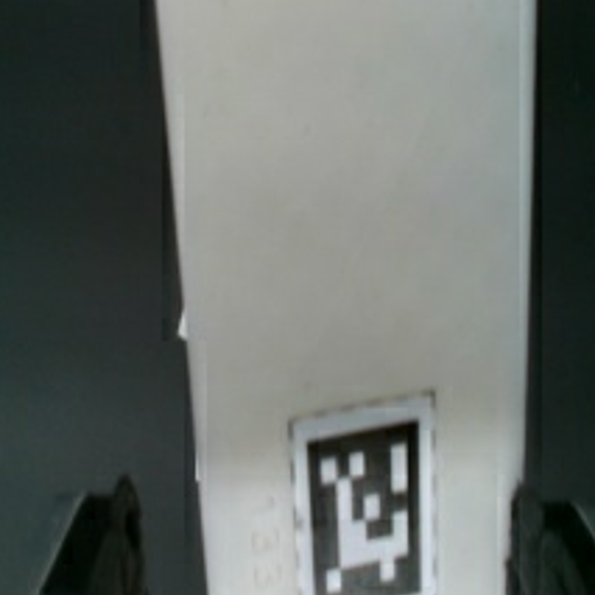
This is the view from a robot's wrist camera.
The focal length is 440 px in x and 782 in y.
Point (x=557, y=297) is how far from the camera? Tell me briefly.
9.5 inches or so.
depth from camera for point (x=23, y=255)
Tell me briefly.
9.7 inches or so.
How big is the depth gap between point (x=96, y=439) and point (x=548, y=74)? Tell me briefly.
Approximately 1.5 inches.
Is it more than 18 inches from the camera to point (x=99, y=392)?
No.
Estimate the distance from the camera to point (x=23, y=227). Tell me briefly.
9.6 inches or so.
What's the distance to point (x=537, y=171) from the camera position? Answer in a sentence.
I'd say 9.1 inches.
